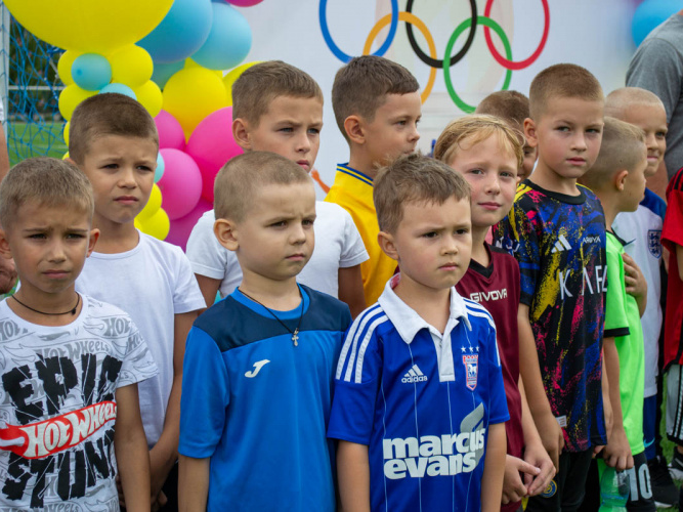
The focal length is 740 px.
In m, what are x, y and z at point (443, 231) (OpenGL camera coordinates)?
(0.28, 0.07, -2.01)

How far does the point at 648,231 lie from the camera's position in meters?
3.62

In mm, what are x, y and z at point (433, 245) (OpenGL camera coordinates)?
(248, 29, -1998)

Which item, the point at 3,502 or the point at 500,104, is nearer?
the point at 3,502

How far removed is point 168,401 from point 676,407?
2.28 metres

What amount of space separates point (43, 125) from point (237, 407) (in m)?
4.72

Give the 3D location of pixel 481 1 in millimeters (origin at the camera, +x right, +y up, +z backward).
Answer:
(1126, 2042, -5959)

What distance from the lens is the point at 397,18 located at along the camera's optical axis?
562 centimetres

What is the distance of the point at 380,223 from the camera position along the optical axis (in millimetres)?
2173

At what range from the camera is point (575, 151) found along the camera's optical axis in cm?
268

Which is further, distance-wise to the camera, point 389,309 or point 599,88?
point 599,88

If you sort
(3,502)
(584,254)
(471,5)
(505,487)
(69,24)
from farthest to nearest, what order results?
(471,5) > (69,24) > (584,254) > (505,487) > (3,502)

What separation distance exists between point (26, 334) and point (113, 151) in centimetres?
63

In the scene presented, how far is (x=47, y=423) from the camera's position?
183 cm

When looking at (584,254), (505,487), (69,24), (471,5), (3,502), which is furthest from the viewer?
(471,5)

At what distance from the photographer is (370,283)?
2615mm

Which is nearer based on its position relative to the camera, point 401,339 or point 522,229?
point 401,339

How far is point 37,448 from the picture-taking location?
1.82m

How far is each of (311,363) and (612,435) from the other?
5.00 ft

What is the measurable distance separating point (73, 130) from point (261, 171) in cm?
68

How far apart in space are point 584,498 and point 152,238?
1.96m

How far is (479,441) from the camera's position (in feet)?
6.64

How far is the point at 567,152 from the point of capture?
2.68m
